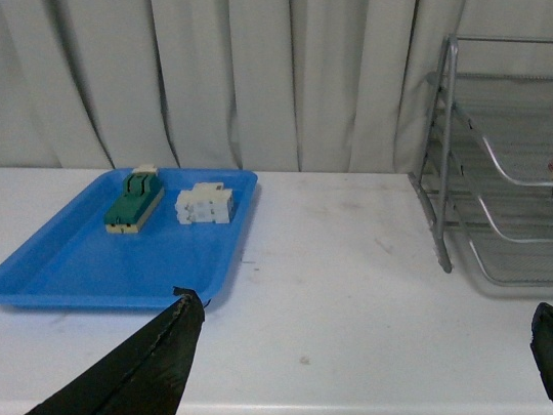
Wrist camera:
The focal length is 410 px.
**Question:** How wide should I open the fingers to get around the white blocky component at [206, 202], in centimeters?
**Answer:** 8.1 centimeters

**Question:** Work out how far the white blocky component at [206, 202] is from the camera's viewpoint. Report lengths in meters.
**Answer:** 0.603 meters

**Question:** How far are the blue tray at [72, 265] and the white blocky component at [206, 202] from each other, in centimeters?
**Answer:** 19.1 centimeters

